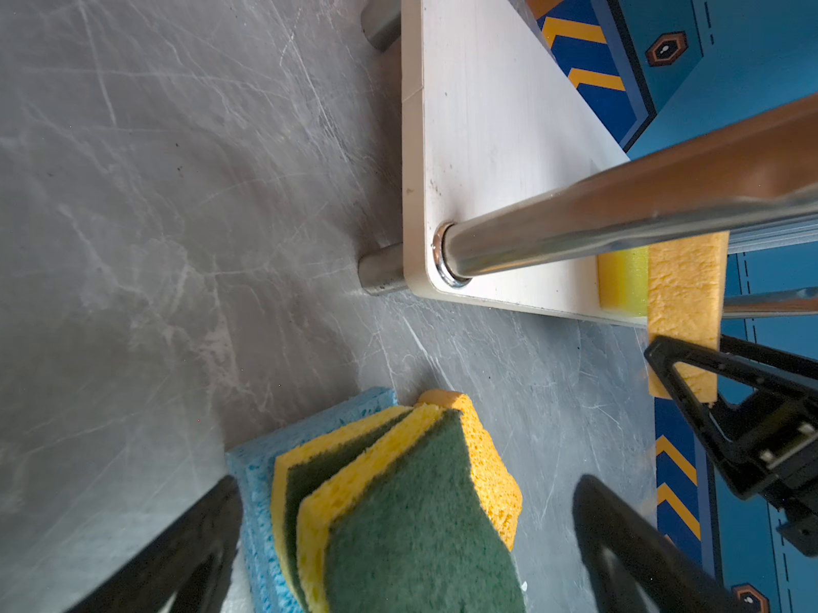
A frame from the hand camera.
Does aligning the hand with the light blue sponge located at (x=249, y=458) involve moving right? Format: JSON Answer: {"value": false}
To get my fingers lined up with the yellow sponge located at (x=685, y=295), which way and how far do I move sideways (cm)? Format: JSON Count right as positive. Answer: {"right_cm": 15.6}
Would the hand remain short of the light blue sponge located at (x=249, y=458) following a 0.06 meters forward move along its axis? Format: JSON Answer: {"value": false}
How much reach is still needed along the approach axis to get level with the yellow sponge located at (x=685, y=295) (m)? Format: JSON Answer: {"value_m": 0.108}
